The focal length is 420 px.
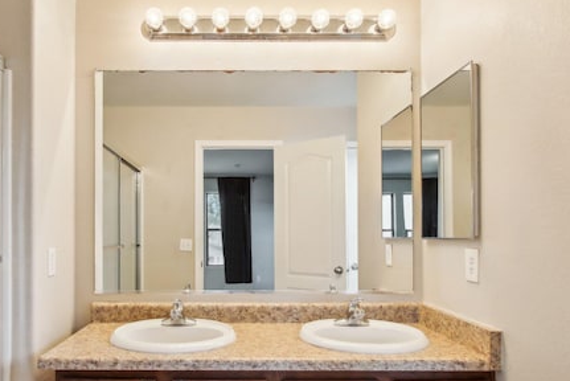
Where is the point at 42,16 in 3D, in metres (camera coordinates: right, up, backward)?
(-0.90, 0.65, -1.55)

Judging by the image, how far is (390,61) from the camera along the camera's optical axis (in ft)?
6.61

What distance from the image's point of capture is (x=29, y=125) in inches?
57.4

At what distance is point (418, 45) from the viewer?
6.64 ft

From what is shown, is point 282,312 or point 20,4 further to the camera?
point 282,312

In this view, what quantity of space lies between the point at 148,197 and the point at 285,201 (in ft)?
2.11

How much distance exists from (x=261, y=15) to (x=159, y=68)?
513 mm

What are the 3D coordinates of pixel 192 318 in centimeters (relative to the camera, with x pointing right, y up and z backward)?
(-41, -57, -184)

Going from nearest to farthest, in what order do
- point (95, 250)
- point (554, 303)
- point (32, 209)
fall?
point (554, 303), point (32, 209), point (95, 250)

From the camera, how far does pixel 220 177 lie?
1.99 meters

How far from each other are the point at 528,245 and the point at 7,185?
1.69 meters

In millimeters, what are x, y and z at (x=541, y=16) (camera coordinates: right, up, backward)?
(699, 474, -1244)

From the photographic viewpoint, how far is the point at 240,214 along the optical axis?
1.97 meters

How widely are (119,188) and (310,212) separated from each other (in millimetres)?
902

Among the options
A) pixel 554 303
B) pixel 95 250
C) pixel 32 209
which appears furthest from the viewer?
pixel 95 250

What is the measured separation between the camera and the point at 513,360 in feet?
4.38

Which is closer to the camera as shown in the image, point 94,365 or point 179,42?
point 94,365

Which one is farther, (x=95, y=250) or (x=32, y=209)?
(x=95, y=250)

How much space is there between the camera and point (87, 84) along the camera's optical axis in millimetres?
1887

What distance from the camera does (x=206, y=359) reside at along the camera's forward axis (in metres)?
1.36

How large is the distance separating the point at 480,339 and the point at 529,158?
0.62 m

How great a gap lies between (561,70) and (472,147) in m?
0.44

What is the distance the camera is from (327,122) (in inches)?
80.7
